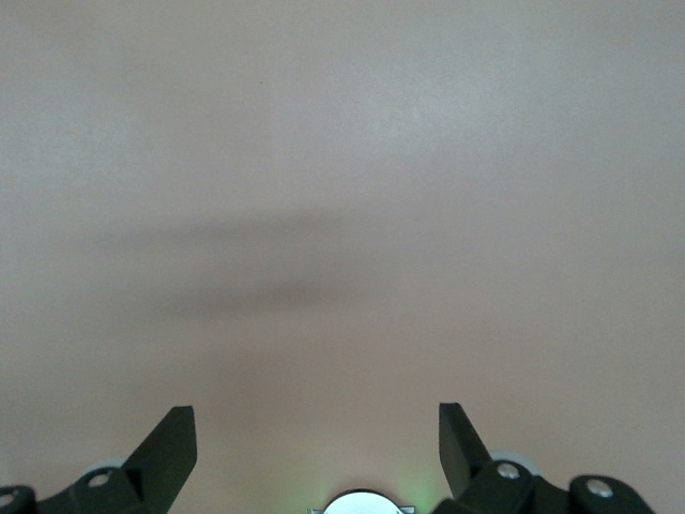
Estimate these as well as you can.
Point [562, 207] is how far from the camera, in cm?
It's 60.4 centimetres away.
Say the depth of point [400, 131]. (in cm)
It's about 58.4 centimetres away.
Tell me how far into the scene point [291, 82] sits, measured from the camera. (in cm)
Approximately 57.0 centimetres.
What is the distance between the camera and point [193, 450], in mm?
Point [193, 450] sits about 150 millimetres away.
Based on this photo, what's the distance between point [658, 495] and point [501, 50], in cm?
It's about 78.5 centimetres.
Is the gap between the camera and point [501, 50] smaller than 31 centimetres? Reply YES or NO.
NO.
